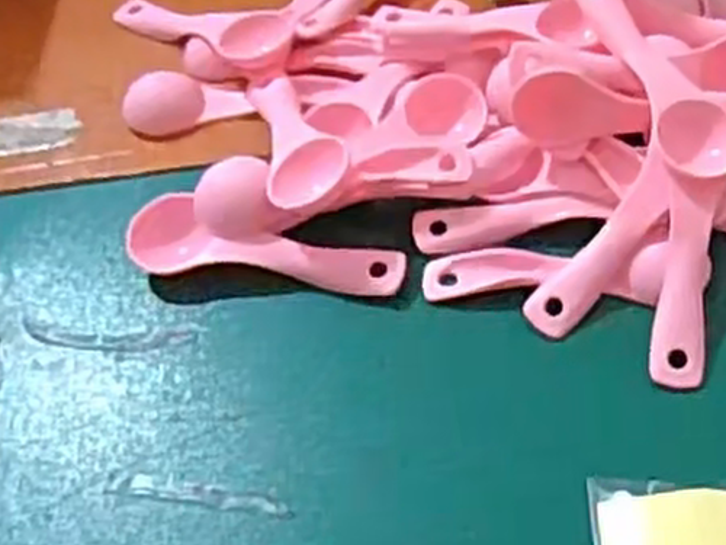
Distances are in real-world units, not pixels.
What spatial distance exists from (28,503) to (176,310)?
8.9 cm

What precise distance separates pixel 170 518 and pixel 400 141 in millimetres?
174

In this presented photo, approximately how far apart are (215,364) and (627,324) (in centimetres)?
16.0

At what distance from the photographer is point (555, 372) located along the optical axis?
40.7 centimetres

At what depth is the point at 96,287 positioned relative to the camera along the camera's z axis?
0.460 meters

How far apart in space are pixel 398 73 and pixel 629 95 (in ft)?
0.386

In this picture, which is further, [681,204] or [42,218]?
[42,218]

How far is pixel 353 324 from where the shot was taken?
1.418 ft

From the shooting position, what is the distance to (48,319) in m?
0.451

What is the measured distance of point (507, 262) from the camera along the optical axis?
1.420ft

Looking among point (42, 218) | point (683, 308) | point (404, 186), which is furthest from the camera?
point (42, 218)

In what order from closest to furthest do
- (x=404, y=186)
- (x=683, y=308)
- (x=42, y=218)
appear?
(x=683, y=308)
(x=404, y=186)
(x=42, y=218)

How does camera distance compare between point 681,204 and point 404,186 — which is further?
point 404,186

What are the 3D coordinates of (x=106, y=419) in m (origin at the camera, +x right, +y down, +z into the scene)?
(-0.092, 0.052, 0.421)

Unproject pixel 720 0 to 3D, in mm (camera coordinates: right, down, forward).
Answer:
(166, -126, 473)

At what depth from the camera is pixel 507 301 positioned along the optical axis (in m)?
0.423

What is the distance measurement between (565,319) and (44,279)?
8.37 inches

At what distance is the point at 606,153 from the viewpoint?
1.413 ft

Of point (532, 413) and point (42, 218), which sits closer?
point (532, 413)

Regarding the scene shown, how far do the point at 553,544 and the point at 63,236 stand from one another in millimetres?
242

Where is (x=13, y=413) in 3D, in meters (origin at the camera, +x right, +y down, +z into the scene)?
(-0.125, 0.050, 0.424)

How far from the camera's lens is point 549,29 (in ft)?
1.506

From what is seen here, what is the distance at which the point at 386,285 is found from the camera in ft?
1.428
